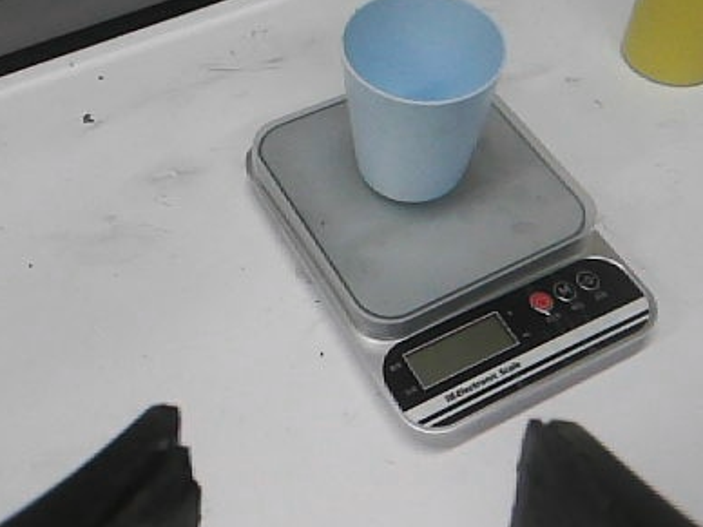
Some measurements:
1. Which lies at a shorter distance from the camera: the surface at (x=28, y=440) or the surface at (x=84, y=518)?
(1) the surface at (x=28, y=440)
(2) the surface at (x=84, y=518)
2
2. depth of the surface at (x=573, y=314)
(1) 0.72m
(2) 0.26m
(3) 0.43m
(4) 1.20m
3
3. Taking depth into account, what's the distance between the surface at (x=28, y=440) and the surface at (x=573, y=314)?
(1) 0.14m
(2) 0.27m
2
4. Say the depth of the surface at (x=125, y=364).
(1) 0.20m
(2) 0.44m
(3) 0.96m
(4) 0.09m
2
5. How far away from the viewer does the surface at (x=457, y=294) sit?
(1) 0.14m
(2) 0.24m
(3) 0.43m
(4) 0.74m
3
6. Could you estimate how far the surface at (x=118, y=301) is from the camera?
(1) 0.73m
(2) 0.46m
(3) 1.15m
2
